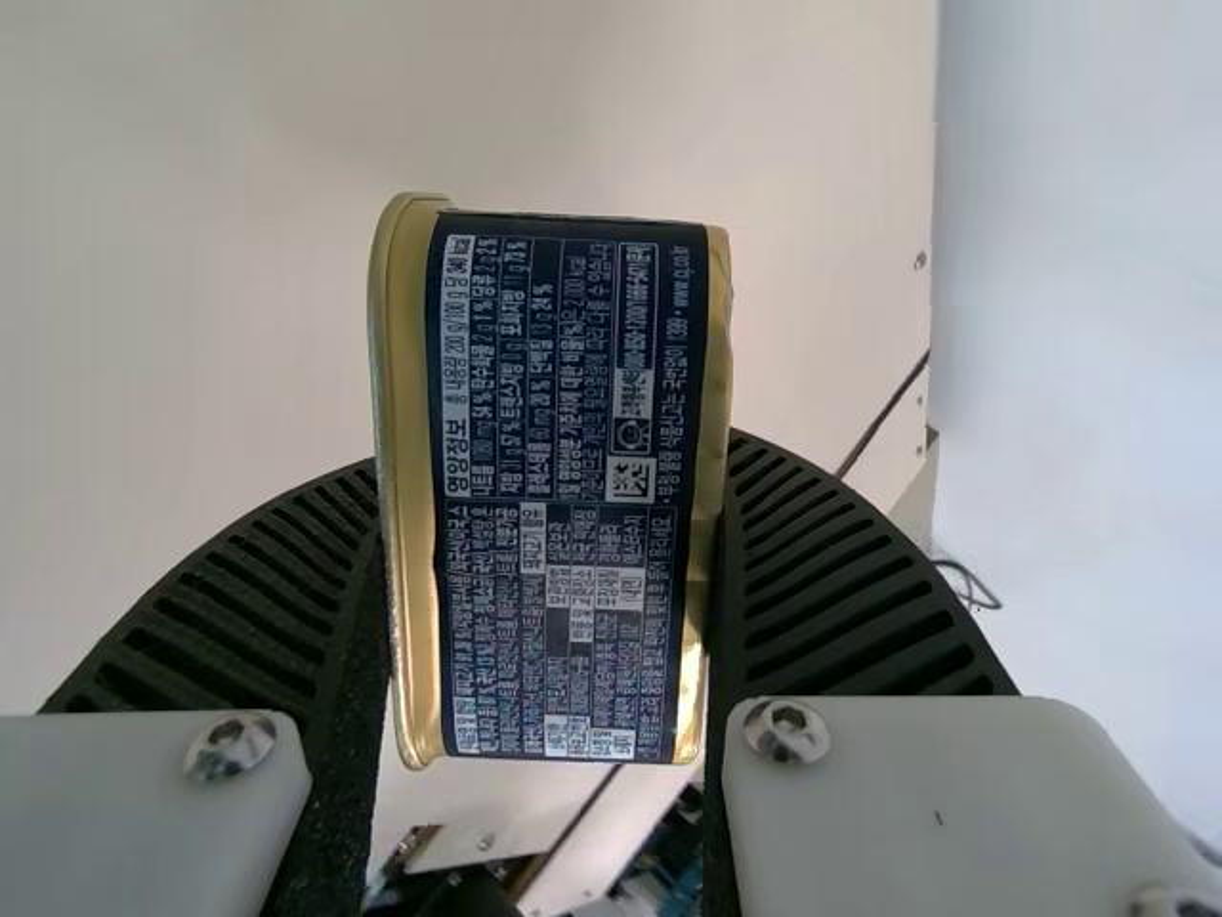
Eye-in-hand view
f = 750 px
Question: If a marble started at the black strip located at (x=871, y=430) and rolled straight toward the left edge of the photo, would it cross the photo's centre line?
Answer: yes

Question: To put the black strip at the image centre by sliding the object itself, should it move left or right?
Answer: left

